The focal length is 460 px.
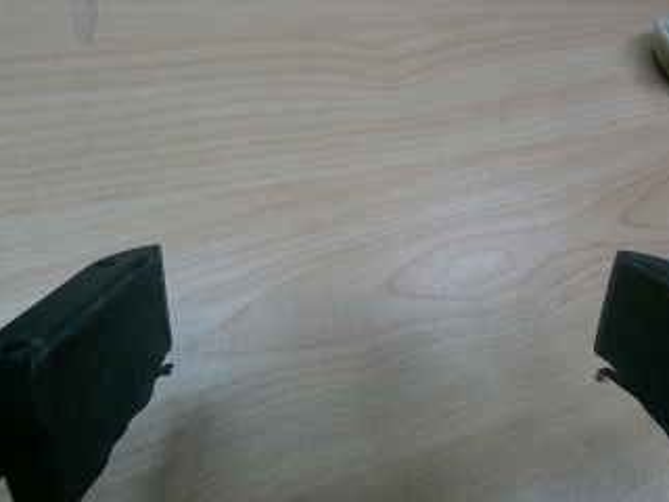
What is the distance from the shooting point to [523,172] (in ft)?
0.562

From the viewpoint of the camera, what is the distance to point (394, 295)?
13.2 centimetres

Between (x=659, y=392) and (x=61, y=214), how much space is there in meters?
0.151

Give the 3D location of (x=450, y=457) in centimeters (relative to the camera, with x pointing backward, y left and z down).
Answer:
(-10.7, -2.8, 4.9)

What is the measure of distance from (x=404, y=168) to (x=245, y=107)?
0.064m

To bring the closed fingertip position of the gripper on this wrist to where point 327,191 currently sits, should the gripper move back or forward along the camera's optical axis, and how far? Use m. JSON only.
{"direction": "forward", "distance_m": 0.038}

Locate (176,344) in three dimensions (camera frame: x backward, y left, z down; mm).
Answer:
(-115, 40, 23)

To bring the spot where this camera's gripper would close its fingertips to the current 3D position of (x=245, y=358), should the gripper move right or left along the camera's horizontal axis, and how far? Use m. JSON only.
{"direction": "left", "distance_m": 0.034}

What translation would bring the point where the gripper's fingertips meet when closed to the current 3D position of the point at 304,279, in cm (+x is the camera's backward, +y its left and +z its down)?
(-1.7, 2.0, 0.1)

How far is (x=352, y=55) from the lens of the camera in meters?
0.202

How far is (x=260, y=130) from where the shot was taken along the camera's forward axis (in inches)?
6.48

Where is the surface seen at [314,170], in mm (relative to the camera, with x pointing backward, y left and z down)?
(-157, 7, -28)

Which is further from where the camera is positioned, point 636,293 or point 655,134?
point 655,134

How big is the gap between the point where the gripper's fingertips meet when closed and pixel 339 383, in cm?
2.8

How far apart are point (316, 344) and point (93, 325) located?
63 mm

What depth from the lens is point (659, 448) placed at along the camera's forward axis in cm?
11.5

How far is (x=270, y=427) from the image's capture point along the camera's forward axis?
10.6 cm

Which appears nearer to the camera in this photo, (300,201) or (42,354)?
(42,354)

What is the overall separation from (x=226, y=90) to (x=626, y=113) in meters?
0.179

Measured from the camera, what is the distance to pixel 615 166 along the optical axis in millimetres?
182

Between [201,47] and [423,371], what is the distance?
0.519ft

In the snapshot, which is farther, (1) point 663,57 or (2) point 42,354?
(1) point 663,57

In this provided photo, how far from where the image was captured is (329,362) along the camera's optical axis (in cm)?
11.7

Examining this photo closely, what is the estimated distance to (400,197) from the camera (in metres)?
0.155

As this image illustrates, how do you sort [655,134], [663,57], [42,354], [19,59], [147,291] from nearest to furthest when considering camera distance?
[42,354], [147,291], [19,59], [655,134], [663,57]

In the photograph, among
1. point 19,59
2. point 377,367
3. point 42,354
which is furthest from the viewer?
point 19,59

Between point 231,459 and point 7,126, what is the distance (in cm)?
13.1
